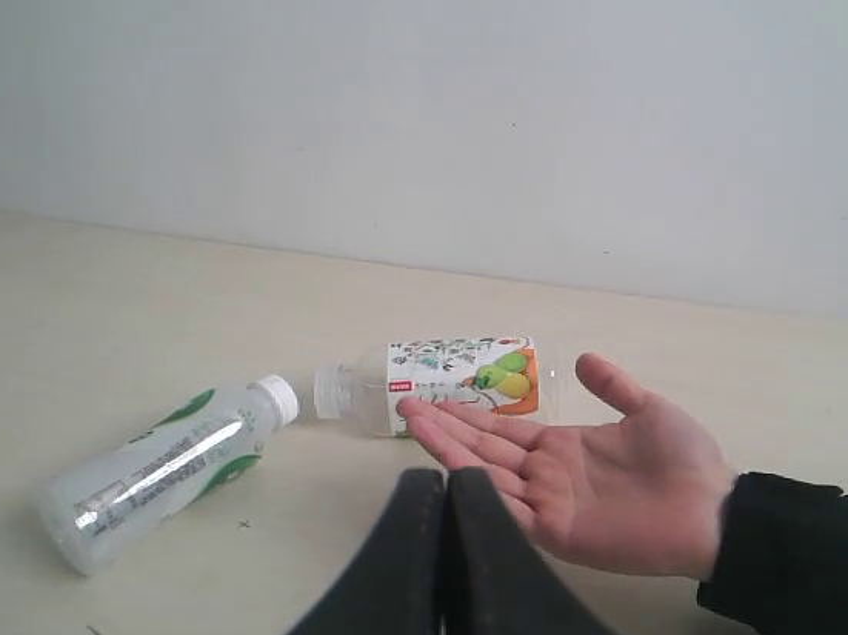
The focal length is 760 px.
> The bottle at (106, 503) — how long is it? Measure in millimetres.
182
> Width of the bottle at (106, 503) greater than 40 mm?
Yes
